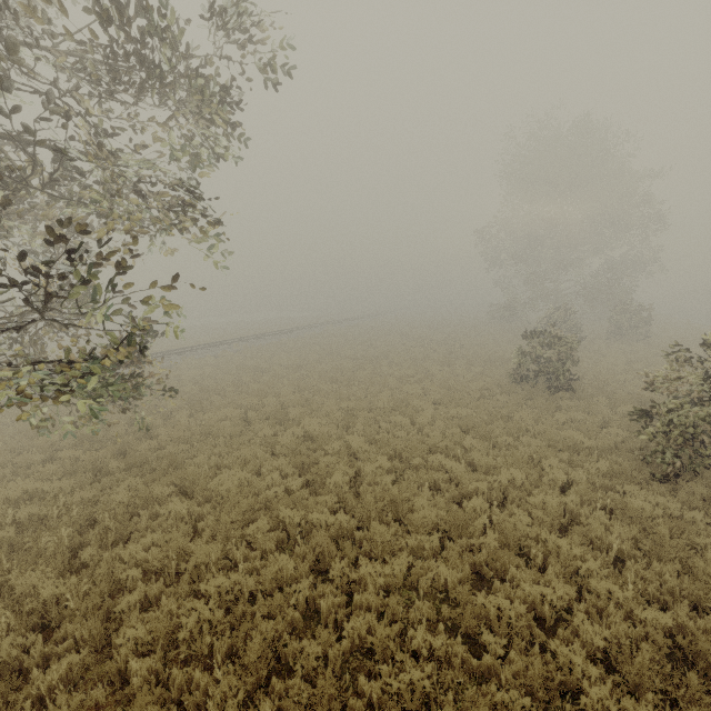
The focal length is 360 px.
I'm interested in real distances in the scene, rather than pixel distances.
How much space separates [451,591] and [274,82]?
31.4 ft

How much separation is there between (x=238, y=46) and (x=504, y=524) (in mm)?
10459

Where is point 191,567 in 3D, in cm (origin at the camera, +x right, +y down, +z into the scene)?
(-278, 359, 603)

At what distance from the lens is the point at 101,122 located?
5.42 metres

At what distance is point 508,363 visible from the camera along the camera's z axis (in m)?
20.9

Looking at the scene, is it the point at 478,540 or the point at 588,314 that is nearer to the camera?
the point at 478,540

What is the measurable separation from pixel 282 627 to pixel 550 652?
381cm

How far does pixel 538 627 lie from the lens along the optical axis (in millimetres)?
5324

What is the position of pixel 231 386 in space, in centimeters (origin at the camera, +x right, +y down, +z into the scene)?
(-606, 150, 1741)

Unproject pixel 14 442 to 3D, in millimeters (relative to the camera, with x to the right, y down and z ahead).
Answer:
(-11449, 2932, 11953)

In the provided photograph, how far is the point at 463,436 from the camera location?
10.9 metres

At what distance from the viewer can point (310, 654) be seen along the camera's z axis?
470 centimetres

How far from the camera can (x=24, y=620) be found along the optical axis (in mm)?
5352

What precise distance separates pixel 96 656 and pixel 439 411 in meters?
11.3

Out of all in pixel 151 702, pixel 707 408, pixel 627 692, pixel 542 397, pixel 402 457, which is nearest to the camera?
pixel 151 702

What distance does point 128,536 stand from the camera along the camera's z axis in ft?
24.9

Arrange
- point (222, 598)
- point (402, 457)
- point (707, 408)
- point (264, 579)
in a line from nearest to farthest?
point (222, 598)
point (264, 579)
point (707, 408)
point (402, 457)

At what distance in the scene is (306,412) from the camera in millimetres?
14297

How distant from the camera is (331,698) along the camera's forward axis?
437 cm

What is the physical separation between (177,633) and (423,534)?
4.47 meters

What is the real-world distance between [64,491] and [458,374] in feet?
54.8

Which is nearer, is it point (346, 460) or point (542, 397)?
point (346, 460)

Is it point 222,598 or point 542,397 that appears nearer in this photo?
point 222,598
